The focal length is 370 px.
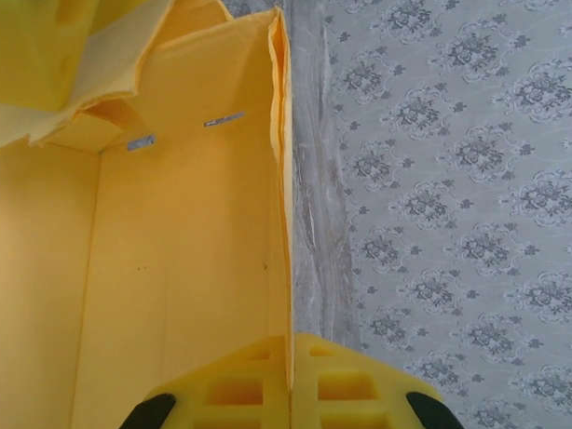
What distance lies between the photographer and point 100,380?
0.132 m

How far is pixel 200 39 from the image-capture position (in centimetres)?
9.3

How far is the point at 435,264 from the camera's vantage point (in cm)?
47.4

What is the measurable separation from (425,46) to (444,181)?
165 mm

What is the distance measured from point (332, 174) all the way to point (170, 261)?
1.127 ft

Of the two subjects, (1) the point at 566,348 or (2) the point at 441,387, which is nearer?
(1) the point at 566,348

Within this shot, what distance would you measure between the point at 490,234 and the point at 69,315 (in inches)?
17.57

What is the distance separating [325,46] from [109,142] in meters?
0.382

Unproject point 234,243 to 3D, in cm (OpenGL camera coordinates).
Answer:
(-1.8, -1.0, -12.5)

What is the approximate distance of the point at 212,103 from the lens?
0.387 ft

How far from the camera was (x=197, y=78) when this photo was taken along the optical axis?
10.7 centimetres

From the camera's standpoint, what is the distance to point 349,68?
48.0cm

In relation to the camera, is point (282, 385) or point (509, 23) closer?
point (282, 385)

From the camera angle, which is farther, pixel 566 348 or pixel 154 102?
pixel 566 348

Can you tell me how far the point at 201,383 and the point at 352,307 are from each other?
0.446 m

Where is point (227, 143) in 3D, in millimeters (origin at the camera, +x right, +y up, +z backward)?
(-21, 25, -128)

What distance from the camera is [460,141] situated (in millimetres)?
435

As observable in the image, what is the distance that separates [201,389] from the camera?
0.217 feet

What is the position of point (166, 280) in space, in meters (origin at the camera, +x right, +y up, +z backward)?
(-0.043, -0.024, -0.131)

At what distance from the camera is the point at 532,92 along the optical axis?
394 mm

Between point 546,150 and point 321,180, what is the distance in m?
0.248

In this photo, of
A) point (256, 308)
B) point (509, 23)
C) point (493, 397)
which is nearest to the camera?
point (256, 308)

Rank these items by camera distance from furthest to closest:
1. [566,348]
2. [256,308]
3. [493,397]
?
[493,397]
[566,348]
[256,308]
